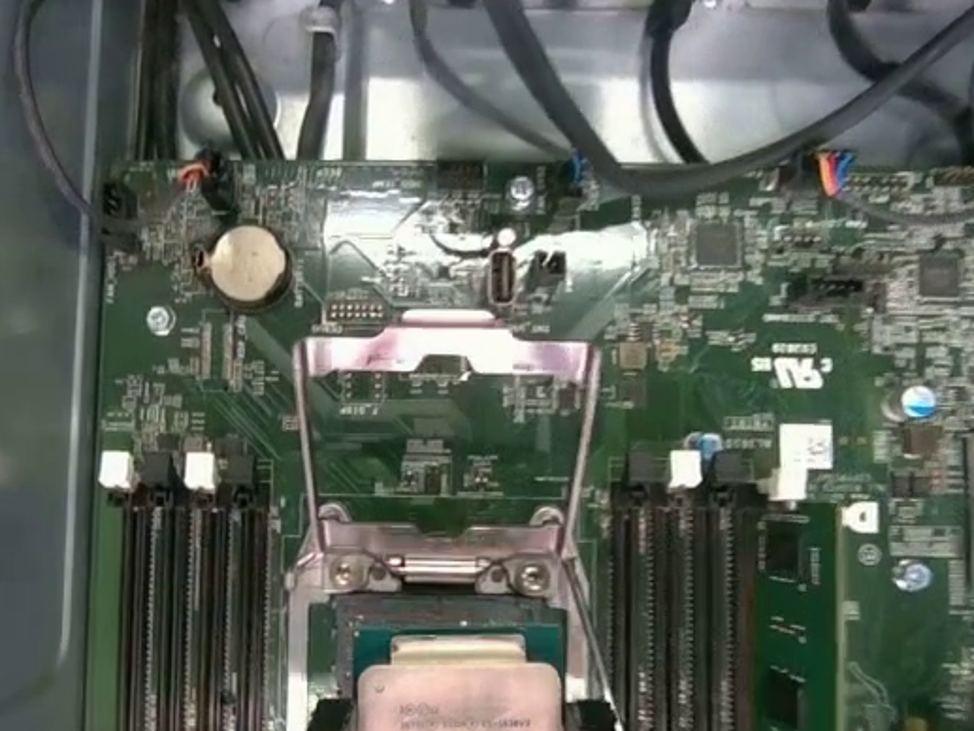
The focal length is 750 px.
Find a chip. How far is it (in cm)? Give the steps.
Position in the image: (716, 238)
Endpoints: (694, 244), (741, 244)
Span in the image = 741 - 694 = 47 px
Real span: about 1.2 cm
Depth = focal length * real span / span in the image = 750 * 1.2 / 47 = 19.1 cm
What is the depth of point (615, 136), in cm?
21.2
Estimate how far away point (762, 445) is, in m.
0.192
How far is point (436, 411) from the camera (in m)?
0.194
